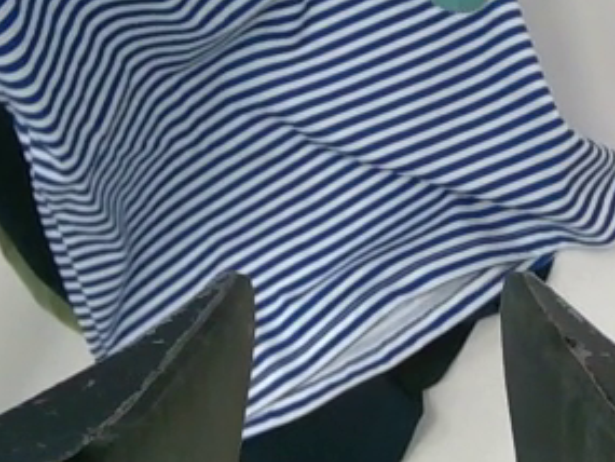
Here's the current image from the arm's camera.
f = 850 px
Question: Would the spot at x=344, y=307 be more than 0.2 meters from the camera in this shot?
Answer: yes

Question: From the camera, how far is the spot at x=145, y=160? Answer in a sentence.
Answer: The depth is 0.504 meters.

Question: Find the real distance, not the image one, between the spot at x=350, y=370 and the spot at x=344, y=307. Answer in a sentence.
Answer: It comes to 0.039 meters.

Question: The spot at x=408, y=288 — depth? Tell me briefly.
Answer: 0.517 meters from the camera.

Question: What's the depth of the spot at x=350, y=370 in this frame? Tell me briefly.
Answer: Depth: 0.512 meters.

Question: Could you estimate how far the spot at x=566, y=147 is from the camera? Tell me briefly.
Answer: 0.485 meters from the camera.

